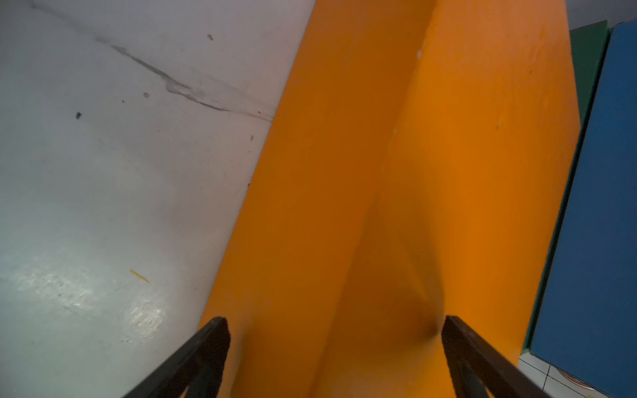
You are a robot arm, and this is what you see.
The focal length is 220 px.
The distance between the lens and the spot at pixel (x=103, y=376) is 123 millimeters.
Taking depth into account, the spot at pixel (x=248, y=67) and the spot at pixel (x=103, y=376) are 187 millimeters apart.
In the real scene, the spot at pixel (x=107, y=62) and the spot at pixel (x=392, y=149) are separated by 137 millimeters, point to point.
